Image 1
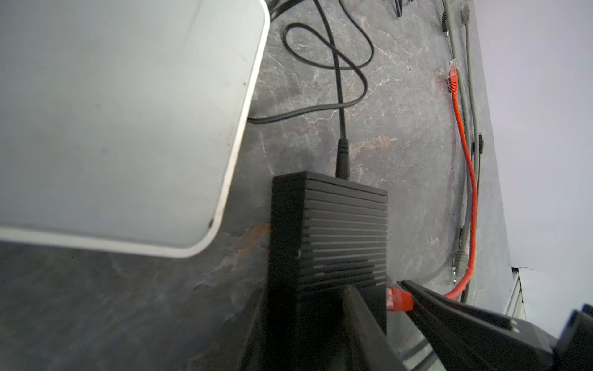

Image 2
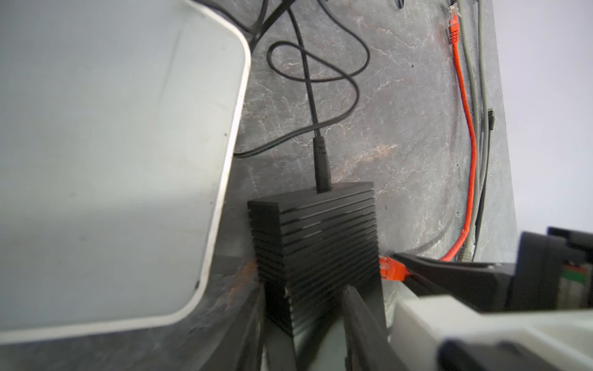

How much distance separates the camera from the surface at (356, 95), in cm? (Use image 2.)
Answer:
Roughly 16.3 cm.
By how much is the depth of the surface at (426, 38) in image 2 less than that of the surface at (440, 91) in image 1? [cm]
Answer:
4.5 cm.
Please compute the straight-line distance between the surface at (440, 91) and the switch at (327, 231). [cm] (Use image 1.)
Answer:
Roughly 30.5 cm.
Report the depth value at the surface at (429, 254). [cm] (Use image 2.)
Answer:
Roughly 21.8 cm.
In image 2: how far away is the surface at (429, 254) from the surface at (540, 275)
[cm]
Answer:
Roughly 12.9 cm.
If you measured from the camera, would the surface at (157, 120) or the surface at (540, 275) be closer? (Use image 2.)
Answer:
The surface at (157, 120).
